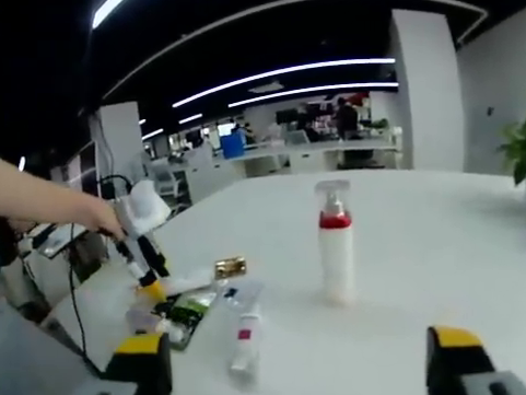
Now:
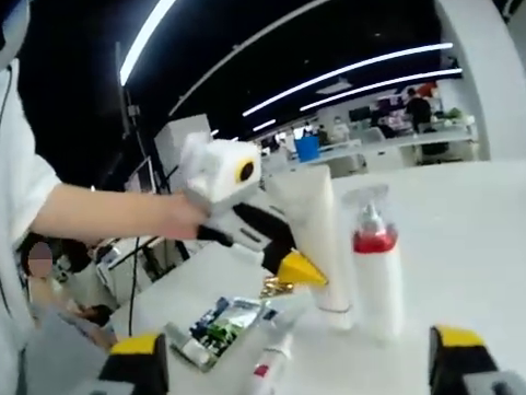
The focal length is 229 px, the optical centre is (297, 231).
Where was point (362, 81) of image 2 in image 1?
[295, 84]
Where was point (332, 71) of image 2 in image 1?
[270, 71]
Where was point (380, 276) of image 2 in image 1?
[340, 248]
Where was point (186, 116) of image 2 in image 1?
[118, 102]
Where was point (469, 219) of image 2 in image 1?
[394, 216]
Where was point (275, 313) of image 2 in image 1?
[235, 290]
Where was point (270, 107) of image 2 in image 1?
[200, 101]
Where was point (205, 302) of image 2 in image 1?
hidden
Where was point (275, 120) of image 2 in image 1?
[201, 115]
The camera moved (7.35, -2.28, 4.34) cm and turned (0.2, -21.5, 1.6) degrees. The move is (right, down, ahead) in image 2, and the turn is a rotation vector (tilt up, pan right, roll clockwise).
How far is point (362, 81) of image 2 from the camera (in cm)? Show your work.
Same point in image 1: (295, 84)
Lens distortion: too large to triangulate
Estimated depth ≈ 451.7 cm
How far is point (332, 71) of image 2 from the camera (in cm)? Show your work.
Same point in image 1: (270, 71)
Lens distortion: too large to triangulate
Estimated depth ≈ 388.3 cm
